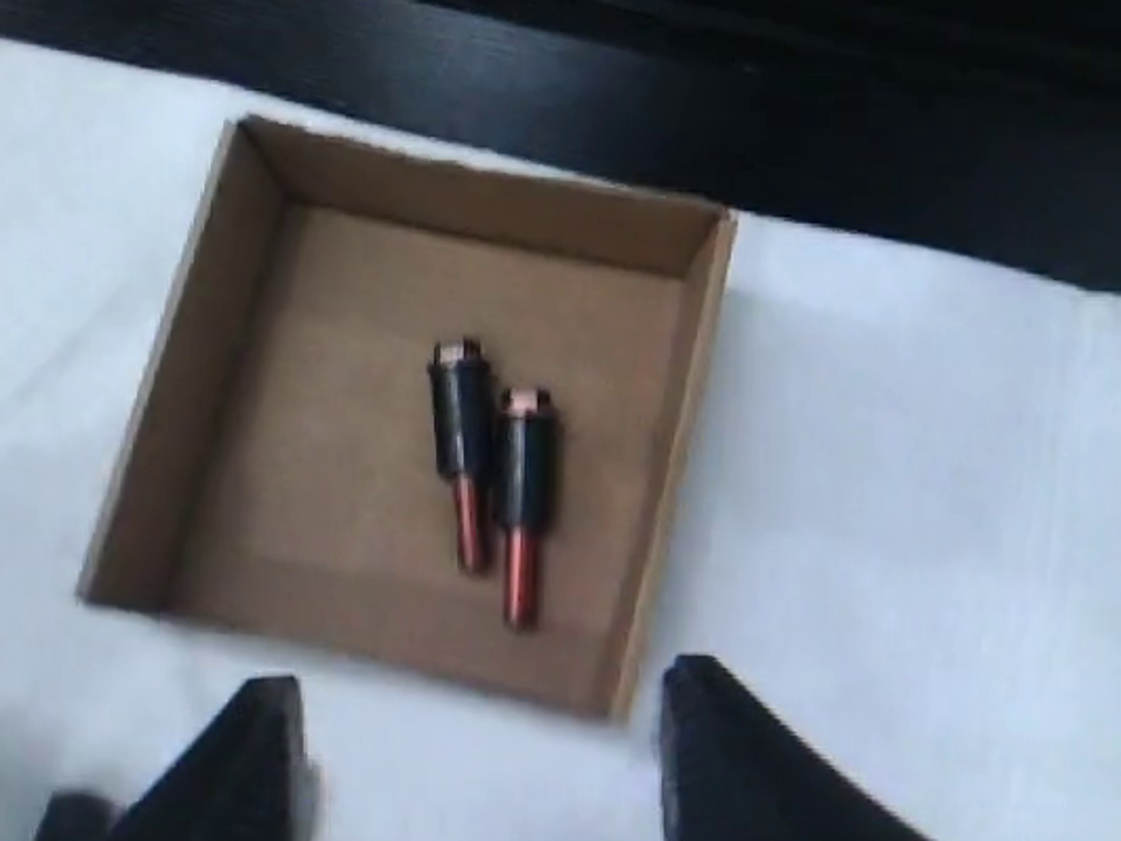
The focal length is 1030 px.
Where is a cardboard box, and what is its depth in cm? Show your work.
Position in the image: (279, 498)
Edges: (355, 651), (464, 168)
Span in the image = sqrt((464 - 355)^2 + (651 - 168)^2) = 495 px
Physical span: about 14.0 cm
Distance from the camera = focal length * physical span / span in the image = 1030 * 14.0 / 495 = 29.1 cm
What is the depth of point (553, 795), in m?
0.29
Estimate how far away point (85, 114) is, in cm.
31.7
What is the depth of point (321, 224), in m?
0.32
